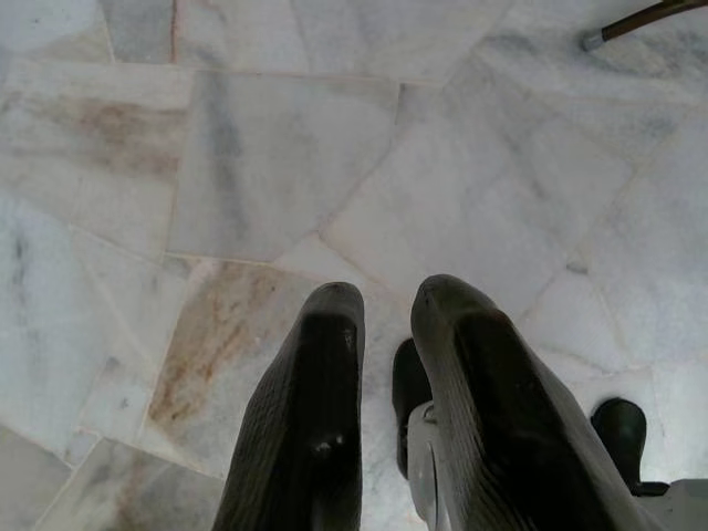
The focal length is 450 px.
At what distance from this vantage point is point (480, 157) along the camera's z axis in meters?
0.707

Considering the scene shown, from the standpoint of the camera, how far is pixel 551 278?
26.69 inches

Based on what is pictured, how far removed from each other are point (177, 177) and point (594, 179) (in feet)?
2.169

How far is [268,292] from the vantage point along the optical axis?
2.297ft

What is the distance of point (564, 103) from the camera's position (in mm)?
711

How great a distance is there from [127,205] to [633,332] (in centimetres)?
81.2

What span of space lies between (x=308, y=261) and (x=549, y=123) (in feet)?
1.431

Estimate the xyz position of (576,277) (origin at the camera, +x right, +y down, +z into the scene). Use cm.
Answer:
(32.5, 1.4, 67.6)

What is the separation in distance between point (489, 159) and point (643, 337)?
13.67 inches

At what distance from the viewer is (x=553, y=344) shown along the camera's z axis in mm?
666

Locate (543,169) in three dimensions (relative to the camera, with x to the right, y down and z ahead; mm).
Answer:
(285, -152, 699)

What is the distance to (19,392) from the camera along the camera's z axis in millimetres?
716

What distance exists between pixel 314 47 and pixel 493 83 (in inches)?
11.90

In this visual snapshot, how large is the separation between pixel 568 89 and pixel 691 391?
0.487m

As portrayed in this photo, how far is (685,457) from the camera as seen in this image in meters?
0.637

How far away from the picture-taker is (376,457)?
0.664m

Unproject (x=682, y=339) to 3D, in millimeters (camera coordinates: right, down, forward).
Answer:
(469, 103, 658)

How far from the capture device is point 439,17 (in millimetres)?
747
